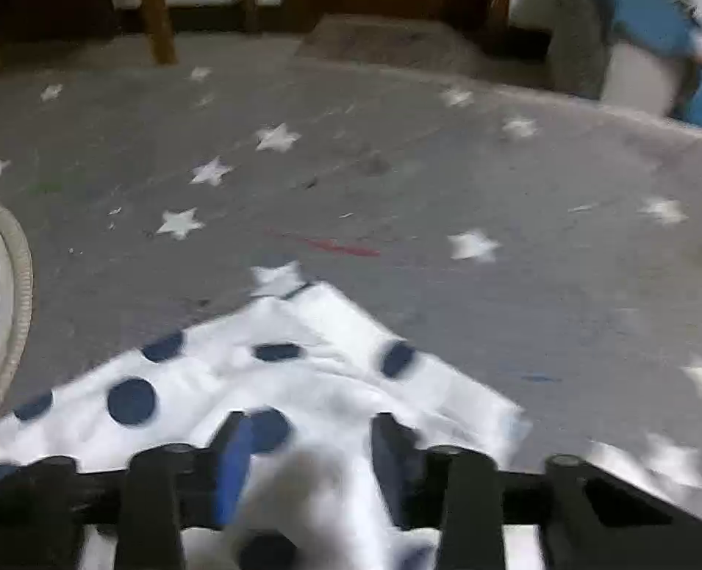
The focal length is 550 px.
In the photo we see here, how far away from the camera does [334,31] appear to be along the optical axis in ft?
6.387

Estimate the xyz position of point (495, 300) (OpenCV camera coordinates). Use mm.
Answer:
(68, 7, 250)

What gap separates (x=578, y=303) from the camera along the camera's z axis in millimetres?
252

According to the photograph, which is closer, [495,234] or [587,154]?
[495,234]

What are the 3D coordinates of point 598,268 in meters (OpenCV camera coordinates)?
(0.132, -0.009, 0.270)

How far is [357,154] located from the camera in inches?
12.52

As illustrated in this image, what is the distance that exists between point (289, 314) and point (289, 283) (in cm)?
2.4

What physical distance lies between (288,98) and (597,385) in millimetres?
266

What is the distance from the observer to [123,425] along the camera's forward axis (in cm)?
19.1

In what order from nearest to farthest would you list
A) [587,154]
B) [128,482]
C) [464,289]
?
[128,482], [464,289], [587,154]

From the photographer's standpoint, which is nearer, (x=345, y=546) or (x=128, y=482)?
(x=128, y=482)

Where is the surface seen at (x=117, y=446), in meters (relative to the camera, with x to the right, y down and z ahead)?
(-0.086, 0.060, 0.184)

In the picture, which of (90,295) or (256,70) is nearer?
(90,295)

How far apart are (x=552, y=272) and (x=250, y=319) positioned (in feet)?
0.496

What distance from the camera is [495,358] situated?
22.8cm

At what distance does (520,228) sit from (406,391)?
0.130 meters

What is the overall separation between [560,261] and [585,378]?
0.072m

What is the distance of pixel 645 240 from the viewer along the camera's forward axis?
289 mm

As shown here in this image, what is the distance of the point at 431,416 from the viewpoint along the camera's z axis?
0.195 meters

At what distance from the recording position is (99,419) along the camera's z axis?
191 millimetres

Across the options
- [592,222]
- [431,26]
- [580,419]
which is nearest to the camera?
[580,419]

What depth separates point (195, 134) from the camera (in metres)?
0.324

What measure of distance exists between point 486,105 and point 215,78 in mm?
200
